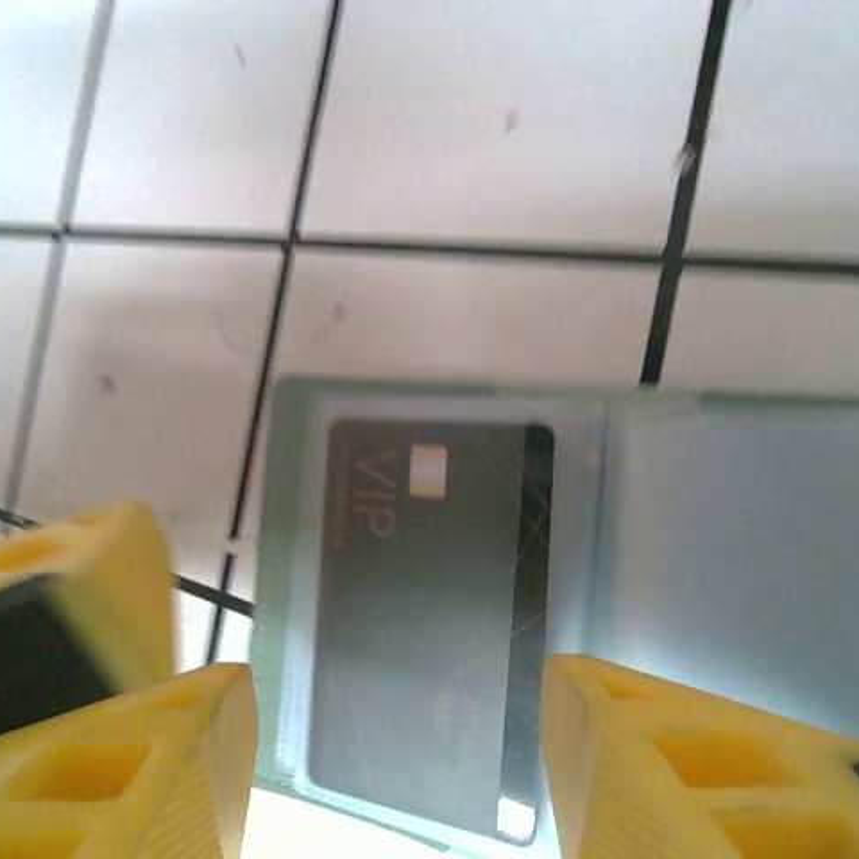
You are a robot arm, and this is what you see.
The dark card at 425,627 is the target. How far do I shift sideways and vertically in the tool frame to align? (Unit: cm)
Right by 0.8 centimeters and down by 3.8 centimeters.
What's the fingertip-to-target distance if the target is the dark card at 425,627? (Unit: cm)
Roughly 6.9 centimeters.
